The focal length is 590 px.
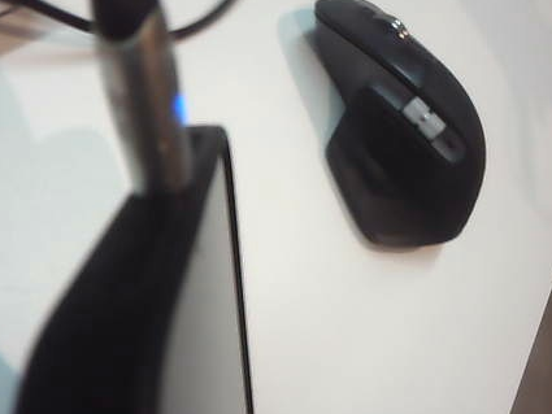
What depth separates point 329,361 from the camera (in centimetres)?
22.2

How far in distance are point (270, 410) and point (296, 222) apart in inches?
2.83

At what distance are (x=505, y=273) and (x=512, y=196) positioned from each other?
5.9 cm

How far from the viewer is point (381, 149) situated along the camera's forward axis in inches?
9.80

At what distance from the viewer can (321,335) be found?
0.223m

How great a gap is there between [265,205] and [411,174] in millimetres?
70

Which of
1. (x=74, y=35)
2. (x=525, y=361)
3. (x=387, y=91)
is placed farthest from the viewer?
(x=525, y=361)

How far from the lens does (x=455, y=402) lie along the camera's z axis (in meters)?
0.277

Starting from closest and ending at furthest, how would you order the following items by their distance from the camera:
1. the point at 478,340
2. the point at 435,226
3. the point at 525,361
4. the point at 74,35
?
the point at 74,35
the point at 435,226
the point at 478,340
the point at 525,361

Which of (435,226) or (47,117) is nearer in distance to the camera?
(47,117)

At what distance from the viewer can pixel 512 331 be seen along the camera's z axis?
0.338 meters

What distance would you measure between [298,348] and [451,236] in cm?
10.6

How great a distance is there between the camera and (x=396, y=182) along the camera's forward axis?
0.827ft

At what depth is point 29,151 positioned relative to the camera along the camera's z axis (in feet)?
0.517

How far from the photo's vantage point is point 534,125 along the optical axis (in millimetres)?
444

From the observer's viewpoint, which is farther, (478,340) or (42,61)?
(478,340)

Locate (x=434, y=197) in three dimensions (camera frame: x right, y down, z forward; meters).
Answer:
(0.069, -0.004, 0.258)

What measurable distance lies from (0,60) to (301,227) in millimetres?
119

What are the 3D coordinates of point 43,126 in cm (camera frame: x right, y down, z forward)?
(-6.4, -2.2, 16.3)

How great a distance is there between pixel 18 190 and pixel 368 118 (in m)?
0.145

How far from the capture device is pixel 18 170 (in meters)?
0.154

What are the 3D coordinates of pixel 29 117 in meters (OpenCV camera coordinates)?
(-0.066, -0.024, 0.160)
